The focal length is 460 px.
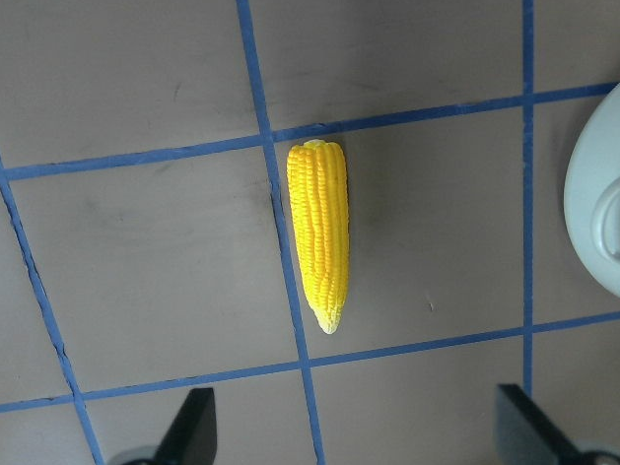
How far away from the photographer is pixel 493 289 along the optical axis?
18.38 inches

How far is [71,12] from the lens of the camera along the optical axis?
377mm

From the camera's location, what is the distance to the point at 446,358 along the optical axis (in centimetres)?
48.9

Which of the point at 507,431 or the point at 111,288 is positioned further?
the point at 111,288

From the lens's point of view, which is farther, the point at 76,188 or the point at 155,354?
the point at 155,354

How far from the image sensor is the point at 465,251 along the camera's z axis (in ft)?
1.488

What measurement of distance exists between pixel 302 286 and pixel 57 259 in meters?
0.236

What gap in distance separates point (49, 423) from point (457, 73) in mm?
545

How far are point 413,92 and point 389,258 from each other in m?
0.159

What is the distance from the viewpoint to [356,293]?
46.3 cm

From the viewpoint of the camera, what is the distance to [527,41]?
1.304 feet

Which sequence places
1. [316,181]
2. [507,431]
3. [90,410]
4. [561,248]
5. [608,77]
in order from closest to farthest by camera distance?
[507,431] < [316,181] < [608,77] < [561,248] < [90,410]

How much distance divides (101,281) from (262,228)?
0.546 feet

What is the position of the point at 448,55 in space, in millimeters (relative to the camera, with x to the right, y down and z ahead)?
(122, -156, 398)

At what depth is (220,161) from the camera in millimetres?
418

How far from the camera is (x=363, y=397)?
500mm

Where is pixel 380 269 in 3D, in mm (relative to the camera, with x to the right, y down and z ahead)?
(71, 37, 456)

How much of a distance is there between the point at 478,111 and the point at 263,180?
0.678 feet

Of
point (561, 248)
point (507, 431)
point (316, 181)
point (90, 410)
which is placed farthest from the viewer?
point (90, 410)

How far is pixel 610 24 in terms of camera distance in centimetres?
39.6

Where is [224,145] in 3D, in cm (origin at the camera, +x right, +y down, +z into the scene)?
(-7.8, -7.9, 41.4)

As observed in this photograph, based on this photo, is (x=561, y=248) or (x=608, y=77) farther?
(x=561, y=248)

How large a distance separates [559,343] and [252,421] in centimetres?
34.4
